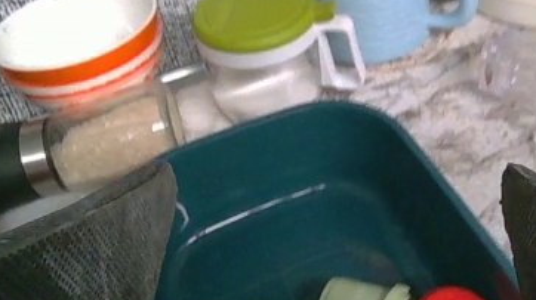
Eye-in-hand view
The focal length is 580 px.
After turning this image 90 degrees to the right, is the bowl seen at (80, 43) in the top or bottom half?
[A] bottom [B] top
[B] top
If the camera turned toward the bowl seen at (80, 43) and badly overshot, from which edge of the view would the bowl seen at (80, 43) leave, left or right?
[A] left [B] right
[B] right
